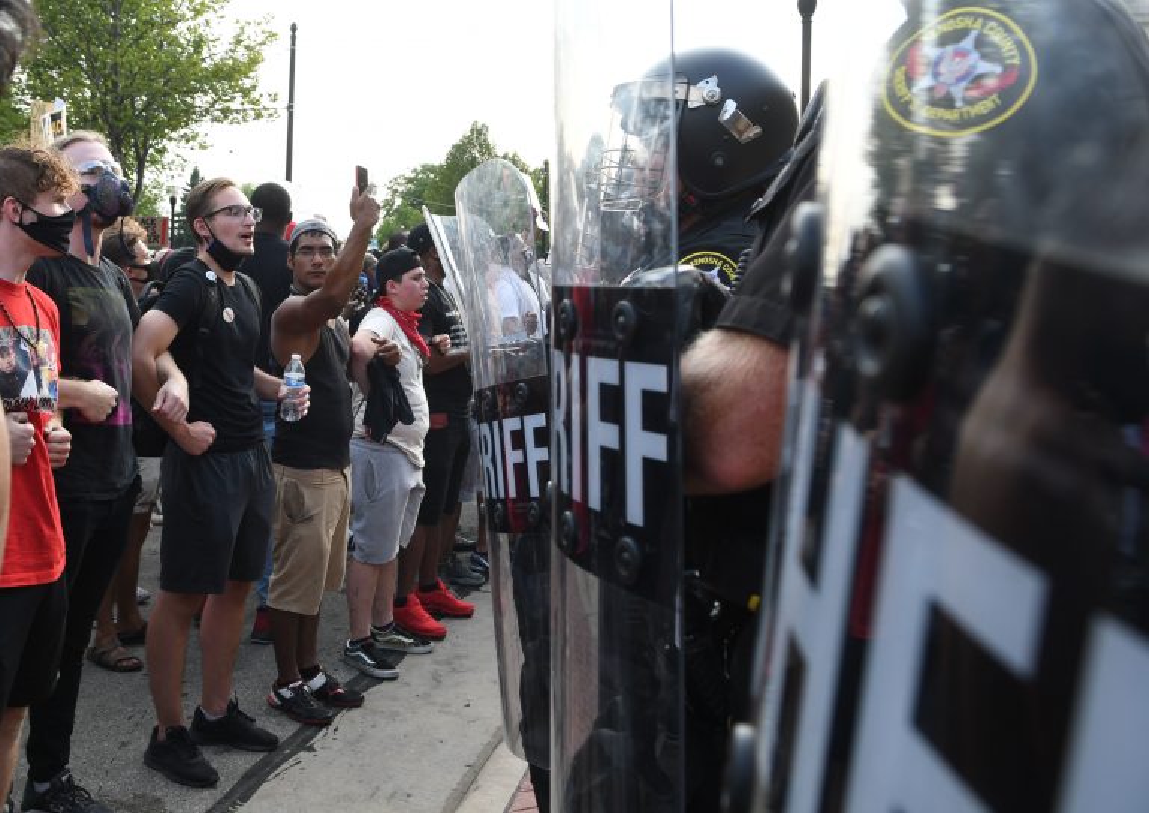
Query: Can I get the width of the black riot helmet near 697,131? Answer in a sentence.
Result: The real width of the black riot helmet near 697,131 is roughly 0.29m.
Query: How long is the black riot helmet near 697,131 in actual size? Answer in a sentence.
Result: The longest side of the black riot helmet near 697,131 is approximately 0.41m.
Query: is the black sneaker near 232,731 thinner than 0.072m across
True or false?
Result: false
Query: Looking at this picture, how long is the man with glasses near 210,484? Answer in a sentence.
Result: In real life, the man with glasses near 210,484 is about 1.67m long.
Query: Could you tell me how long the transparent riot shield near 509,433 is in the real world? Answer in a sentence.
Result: The object referred to as the transparent riot shield near 509,433 is roughly 1.14m long.
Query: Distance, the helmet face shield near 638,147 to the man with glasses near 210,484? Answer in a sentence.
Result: A straight line from the helmet face shield near 638,147 to the man with glasses near 210,484 would be 2.35m long.
